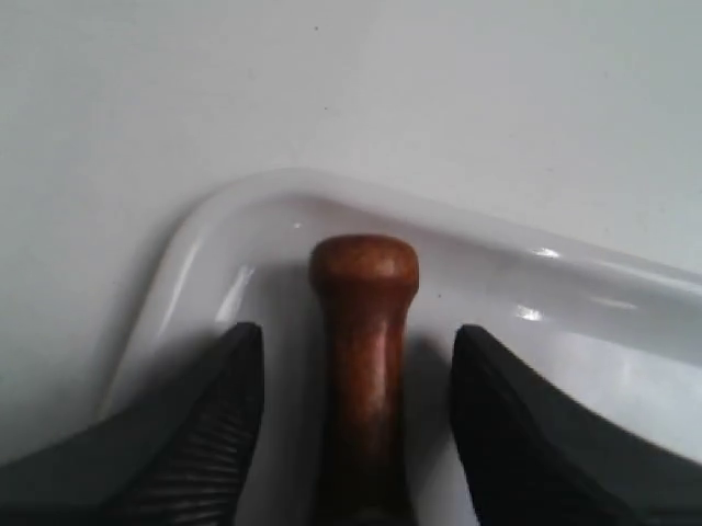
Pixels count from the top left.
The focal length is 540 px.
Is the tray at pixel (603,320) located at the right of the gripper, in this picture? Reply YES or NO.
YES.
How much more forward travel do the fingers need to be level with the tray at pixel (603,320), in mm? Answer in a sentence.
In the pointing direction, the distance still to close between the jaws and the tray at pixel (603,320) is 19 mm.
